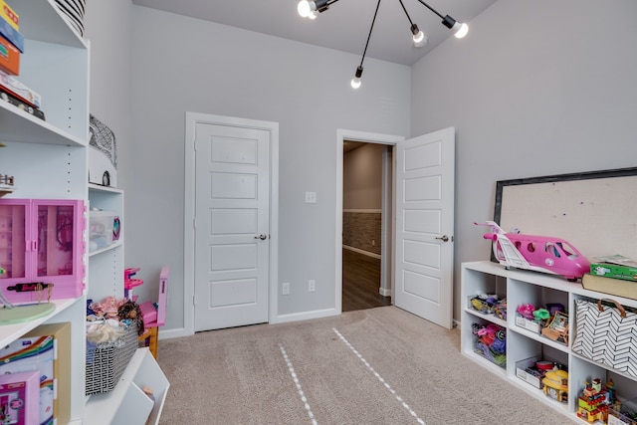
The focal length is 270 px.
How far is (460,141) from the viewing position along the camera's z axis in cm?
281

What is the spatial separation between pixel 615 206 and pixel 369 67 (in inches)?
103

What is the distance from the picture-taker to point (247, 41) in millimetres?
2795

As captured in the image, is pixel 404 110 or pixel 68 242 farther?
pixel 404 110

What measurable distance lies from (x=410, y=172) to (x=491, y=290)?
1446mm

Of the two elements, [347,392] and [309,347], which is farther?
[309,347]

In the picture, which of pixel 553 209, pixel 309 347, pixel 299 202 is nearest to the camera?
pixel 553 209

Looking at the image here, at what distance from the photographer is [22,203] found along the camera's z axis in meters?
0.79

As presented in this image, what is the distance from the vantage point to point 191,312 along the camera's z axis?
2617mm

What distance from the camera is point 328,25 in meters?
2.71

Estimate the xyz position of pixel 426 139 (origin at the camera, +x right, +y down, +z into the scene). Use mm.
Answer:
(1168, -786, 2963)

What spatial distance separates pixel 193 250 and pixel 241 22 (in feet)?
7.43

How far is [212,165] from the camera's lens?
2.69m

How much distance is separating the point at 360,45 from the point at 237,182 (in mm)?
2026

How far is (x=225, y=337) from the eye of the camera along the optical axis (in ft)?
8.38

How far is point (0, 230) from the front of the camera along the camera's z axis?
770mm

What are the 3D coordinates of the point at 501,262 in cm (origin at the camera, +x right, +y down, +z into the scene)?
(138, 38, 208)

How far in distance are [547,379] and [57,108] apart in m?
2.80

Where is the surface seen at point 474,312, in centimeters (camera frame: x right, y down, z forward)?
(126, 80, 221)

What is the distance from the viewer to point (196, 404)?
1687 millimetres

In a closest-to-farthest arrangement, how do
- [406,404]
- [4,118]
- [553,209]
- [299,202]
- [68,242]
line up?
[4,118], [68,242], [406,404], [553,209], [299,202]

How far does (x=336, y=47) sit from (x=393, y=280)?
114 inches

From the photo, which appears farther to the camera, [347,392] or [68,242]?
[347,392]
